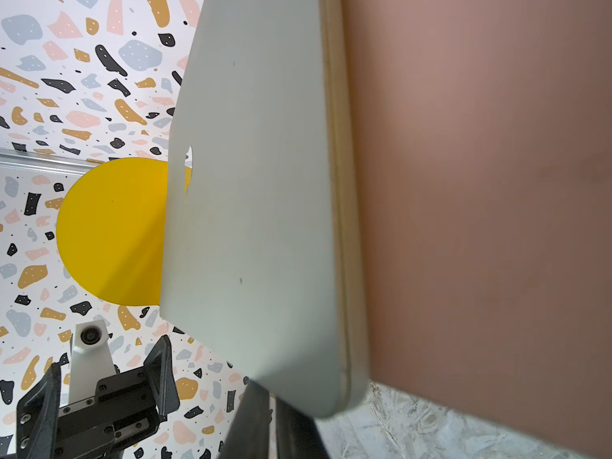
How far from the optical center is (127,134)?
0.54 meters

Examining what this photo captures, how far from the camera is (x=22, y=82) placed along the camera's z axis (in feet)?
1.27

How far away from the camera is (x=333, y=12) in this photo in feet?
0.22

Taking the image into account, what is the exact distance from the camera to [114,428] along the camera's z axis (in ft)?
0.85

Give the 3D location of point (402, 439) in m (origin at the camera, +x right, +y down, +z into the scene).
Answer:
(0.167, 0.350, 0.519)

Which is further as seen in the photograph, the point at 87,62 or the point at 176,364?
the point at 176,364

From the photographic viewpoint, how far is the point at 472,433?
42.5 cm

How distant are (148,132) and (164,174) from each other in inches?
9.14

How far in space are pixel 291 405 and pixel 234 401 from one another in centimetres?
86.3

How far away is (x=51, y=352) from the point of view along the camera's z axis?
577mm

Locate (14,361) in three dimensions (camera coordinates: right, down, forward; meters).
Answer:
(-0.655, 0.277, 0.540)

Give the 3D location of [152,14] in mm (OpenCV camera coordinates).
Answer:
(-193, -252, 317)

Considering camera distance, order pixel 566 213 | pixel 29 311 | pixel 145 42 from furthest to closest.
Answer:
pixel 29 311 > pixel 145 42 > pixel 566 213

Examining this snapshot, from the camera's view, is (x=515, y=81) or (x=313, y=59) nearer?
(x=515, y=81)

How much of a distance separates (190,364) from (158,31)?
73.1cm

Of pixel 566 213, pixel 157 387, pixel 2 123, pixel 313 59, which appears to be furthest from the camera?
pixel 2 123

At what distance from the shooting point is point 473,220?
0.05 meters

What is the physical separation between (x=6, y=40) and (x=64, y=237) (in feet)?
0.89

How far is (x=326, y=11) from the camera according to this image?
0.218ft

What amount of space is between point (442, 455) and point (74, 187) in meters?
0.65

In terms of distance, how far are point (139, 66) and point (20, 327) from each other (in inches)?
24.29

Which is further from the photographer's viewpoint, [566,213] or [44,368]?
[44,368]

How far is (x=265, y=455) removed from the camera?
0.06 meters
